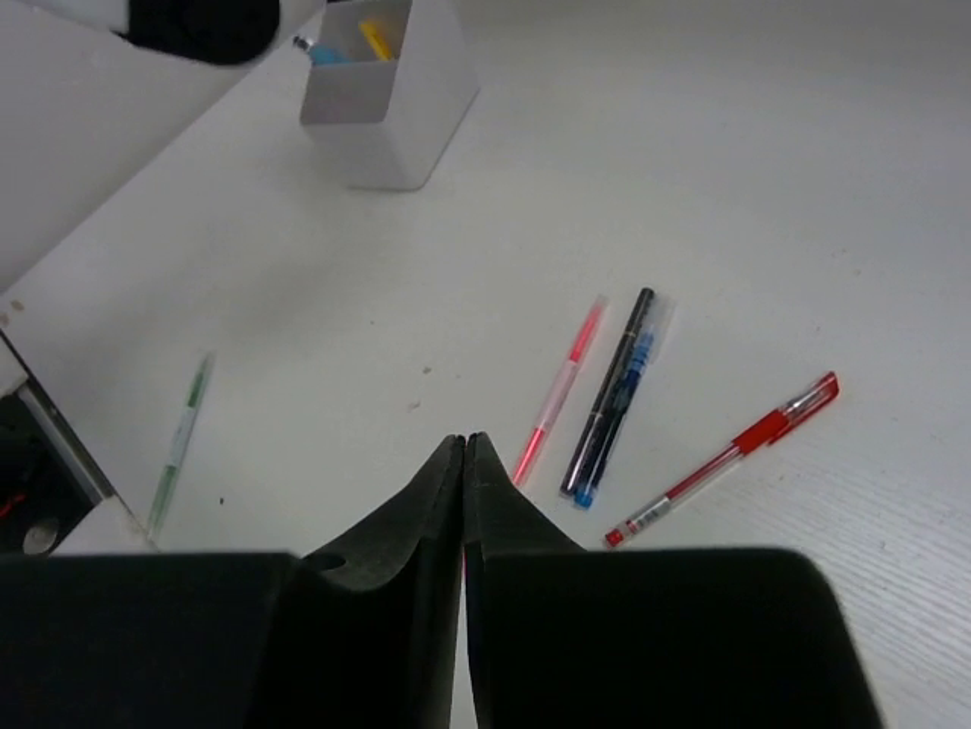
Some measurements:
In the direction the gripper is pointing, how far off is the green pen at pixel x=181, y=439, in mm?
Approx. 170 millimetres.
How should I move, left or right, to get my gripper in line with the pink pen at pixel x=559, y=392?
Right.
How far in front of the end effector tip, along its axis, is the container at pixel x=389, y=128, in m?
Approx. 0.358 metres.
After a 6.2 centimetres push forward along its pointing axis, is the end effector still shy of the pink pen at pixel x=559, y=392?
Yes.
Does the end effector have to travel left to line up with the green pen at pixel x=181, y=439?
Yes.
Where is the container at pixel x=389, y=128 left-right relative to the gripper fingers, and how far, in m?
Left 0.070 metres.
